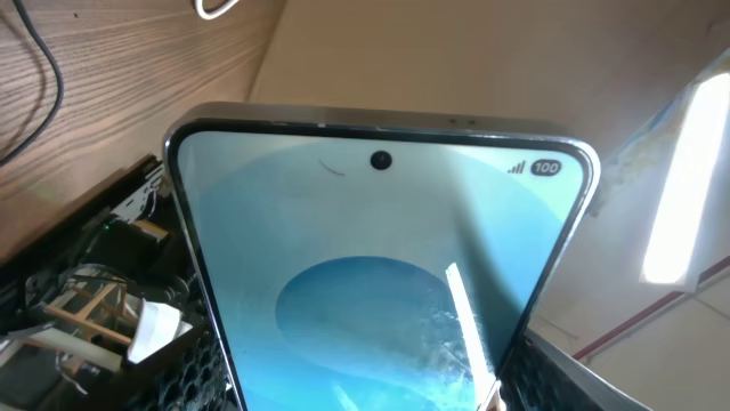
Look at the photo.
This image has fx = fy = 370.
How much is the distance from the spot at (702, 194) to the spot at (120, 79)?
a) 228.4 cm b) 442.5 cm c) 857.1 cm

a

how far behind the spot at (333, 290), depth-wise, is the spot at (120, 79)?
a) 61.4 cm b) 29.8 cm c) 260.2 cm d) 126.4 cm

b

Which would the camera see as farther away: the spot at (373, 283) or the spot at (626, 266)?
a) the spot at (626, 266) b) the spot at (373, 283)

a

